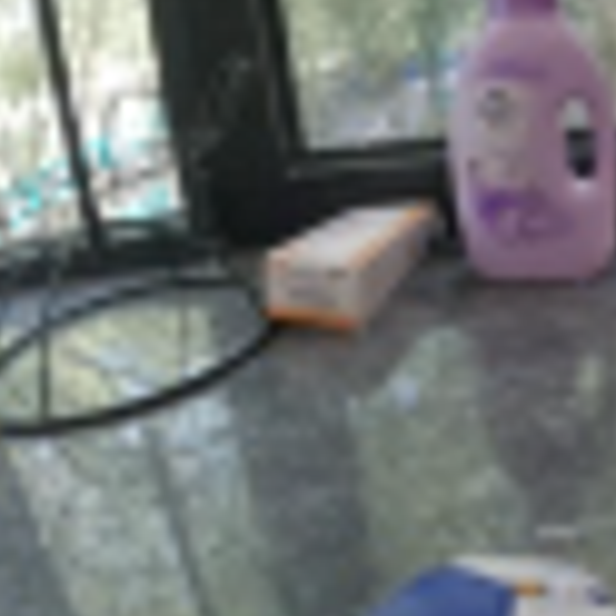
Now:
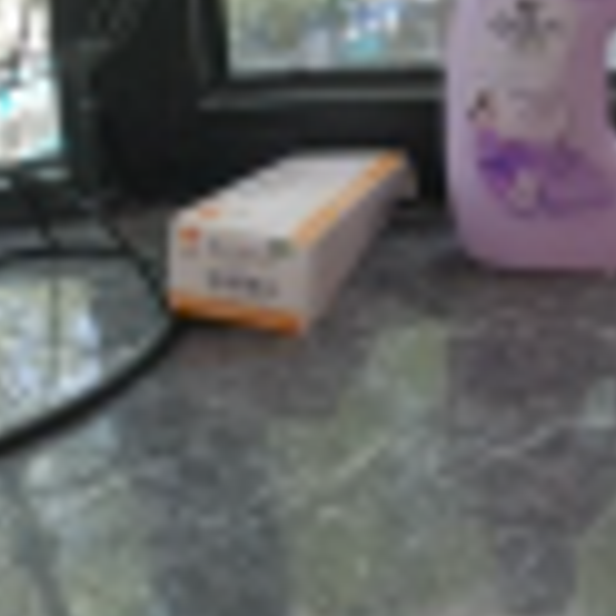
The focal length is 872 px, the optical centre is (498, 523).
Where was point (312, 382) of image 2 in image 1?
[366, 363]
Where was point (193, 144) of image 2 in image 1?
[281, 204]
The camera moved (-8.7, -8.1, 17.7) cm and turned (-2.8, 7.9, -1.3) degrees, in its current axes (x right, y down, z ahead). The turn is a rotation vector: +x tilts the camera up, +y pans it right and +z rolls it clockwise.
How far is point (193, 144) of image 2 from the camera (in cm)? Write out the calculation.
Match in image 1: (281, 204)
Lens distortion: too large to triangulate
Depth by eye ~ 51.7 cm
